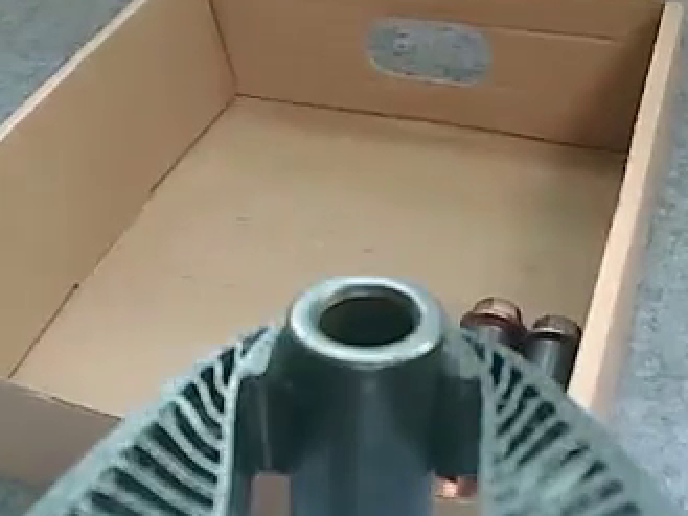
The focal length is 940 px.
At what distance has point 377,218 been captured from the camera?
34.3 centimetres

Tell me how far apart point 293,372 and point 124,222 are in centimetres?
25.7

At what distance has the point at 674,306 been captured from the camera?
0.287 meters

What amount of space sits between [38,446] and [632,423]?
0.522 feet

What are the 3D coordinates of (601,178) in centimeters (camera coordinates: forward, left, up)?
(33.3, -9.3, 2.8)

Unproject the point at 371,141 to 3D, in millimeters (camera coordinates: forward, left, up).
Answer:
(373, -10, 46)

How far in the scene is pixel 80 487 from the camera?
0.324ft

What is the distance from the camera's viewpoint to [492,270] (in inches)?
12.41

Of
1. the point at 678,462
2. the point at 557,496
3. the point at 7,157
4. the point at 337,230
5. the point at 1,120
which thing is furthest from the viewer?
the point at 1,120

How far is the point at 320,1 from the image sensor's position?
0.353m

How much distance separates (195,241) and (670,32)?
18.1 centimetres

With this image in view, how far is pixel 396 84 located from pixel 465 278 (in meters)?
0.096

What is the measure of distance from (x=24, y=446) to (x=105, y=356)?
0.055 m

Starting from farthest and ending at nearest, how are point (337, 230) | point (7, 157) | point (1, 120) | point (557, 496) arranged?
point (1, 120), point (337, 230), point (7, 157), point (557, 496)

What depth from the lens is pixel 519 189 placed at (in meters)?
0.338

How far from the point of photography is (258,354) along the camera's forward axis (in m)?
0.121

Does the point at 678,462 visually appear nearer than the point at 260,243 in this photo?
Yes

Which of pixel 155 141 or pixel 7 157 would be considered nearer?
pixel 7 157

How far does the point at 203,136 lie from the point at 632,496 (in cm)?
32.2

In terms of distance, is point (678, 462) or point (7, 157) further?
point (7, 157)

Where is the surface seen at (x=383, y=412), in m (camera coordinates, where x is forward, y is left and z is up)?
(0.112, -0.005, -0.018)

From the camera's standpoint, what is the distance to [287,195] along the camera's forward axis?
36.0 cm

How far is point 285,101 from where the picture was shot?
402 millimetres
